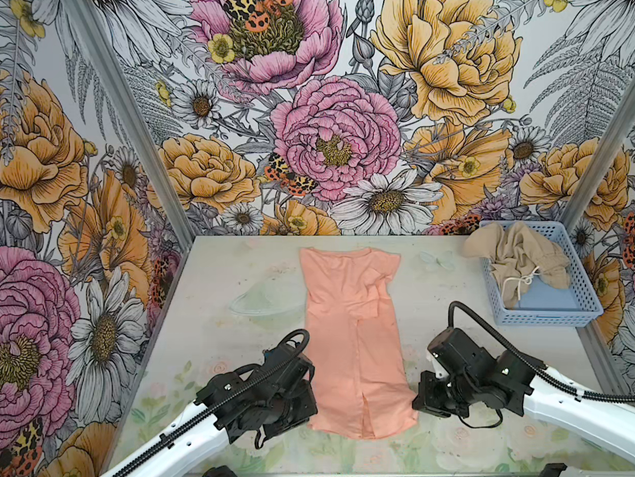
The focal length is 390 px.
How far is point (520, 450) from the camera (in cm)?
84.0
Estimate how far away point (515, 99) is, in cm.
94.5
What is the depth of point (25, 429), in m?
0.660
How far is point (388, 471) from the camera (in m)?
0.813
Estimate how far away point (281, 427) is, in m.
0.659
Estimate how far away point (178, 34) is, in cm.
82.7
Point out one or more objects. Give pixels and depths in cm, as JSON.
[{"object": "beige drawstring garment", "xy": [514, 254], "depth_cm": 108.8}]
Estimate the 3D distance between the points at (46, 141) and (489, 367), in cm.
87.1
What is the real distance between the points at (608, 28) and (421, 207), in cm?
58.6
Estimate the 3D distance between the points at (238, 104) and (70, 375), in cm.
69.3
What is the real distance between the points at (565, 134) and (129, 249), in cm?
114.5
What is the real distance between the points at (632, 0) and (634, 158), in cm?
33.6
